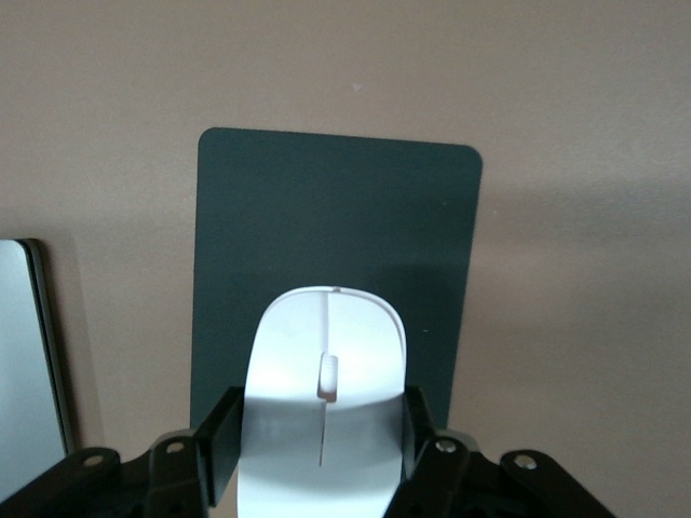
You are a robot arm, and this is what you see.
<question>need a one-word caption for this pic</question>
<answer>Mouse</answer>
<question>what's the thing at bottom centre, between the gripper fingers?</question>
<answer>It's a white computer mouse with a scroll wheel.</answer>
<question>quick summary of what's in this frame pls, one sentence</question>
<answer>A white computer mouse sits on a dark green mouse pad on a beige surface, with black gripper fingers on either side of it and part of a flat grey object at the left edge.</answer>
<question>Give the range difference of point <68, 418> relative to the white mouse at <324, 367>.</question>
<answer>approximately 5.2 inches</answer>
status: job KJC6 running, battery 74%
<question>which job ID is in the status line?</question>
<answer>The job ID is KJC6.</answer>
